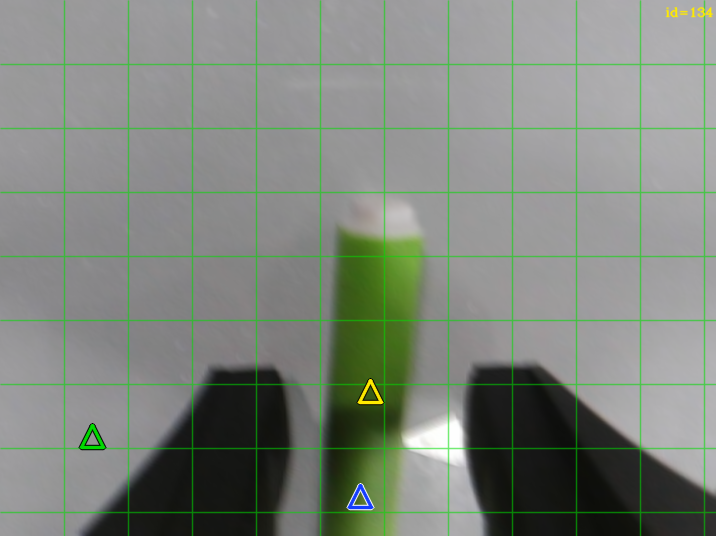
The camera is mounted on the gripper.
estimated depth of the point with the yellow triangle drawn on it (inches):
4.6
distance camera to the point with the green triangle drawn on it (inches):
5.1
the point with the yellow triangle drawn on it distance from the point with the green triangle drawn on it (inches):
2.3
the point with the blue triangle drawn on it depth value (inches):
4.9
